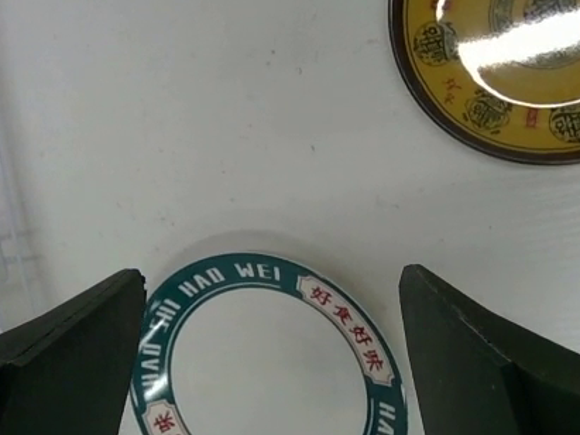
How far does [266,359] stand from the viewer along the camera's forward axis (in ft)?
1.129

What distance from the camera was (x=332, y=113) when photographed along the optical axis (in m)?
0.307

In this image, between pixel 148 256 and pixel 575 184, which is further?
pixel 148 256

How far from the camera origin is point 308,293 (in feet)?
1.053

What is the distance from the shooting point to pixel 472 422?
92mm

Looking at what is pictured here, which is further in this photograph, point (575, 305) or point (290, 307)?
point (290, 307)

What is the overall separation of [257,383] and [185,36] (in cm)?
21.6

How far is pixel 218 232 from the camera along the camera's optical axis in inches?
13.53

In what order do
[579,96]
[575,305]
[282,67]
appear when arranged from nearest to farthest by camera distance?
1. [579,96]
2. [575,305]
3. [282,67]

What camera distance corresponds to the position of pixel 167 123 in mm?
343

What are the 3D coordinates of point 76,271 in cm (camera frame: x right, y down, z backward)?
(-14.7, 3.8, -38.6)

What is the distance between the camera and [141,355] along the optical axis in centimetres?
36.1

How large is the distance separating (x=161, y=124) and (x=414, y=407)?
8.84 inches

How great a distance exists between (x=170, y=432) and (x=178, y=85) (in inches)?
8.80

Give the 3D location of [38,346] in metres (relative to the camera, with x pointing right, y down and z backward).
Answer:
(-0.041, 0.021, -0.092)

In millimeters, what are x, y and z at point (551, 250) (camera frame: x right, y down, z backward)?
(132, 17, -281)

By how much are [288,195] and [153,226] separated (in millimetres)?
95

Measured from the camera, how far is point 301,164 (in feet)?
1.044

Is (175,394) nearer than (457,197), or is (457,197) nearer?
(457,197)

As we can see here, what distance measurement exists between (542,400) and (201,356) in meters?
0.313

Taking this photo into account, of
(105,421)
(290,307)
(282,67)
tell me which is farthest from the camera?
(290,307)

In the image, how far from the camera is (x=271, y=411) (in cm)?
34.7

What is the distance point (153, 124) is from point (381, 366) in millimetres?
198
